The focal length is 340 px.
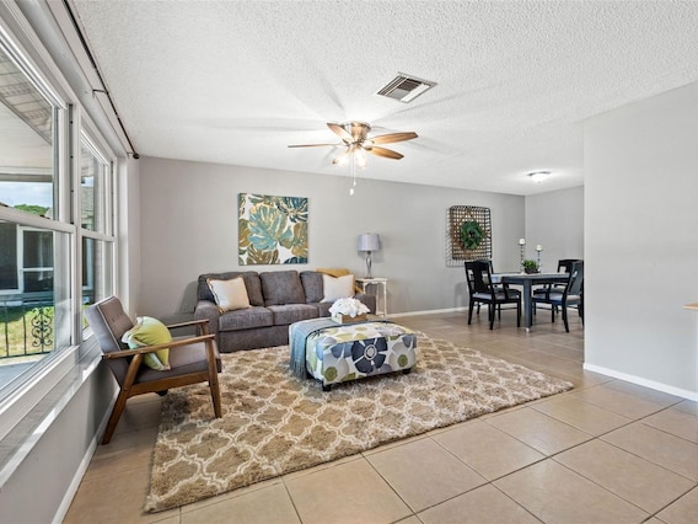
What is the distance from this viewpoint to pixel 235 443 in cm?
202

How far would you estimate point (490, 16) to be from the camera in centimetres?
179

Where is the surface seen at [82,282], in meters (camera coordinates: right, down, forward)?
(-1.85, 0.14, 2.41)

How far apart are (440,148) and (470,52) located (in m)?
1.98

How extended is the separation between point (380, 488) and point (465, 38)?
97.1 inches

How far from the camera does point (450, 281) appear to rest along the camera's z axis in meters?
6.51

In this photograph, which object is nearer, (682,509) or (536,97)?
(682,509)

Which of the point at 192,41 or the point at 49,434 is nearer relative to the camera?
the point at 49,434

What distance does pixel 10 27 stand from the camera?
1.46 m

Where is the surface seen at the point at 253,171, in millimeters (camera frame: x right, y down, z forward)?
(-1363, -1297, 4933)

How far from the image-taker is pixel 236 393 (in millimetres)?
2760

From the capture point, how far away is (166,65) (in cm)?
230

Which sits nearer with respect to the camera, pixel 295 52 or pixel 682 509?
pixel 682 509

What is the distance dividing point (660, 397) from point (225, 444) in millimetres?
3137

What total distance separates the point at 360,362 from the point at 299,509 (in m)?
1.36

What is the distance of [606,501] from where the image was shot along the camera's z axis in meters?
1.50

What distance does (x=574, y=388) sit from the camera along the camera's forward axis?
277cm

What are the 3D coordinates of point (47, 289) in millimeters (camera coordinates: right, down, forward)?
(-1641, 151, 1892)

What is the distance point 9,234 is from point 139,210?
3083 mm

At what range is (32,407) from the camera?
1.43 meters

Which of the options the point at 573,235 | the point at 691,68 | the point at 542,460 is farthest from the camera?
the point at 573,235

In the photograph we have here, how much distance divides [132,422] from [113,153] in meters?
2.58

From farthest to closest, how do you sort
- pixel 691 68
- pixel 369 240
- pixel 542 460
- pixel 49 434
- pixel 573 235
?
pixel 573 235 > pixel 369 240 > pixel 691 68 > pixel 542 460 > pixel 49 434
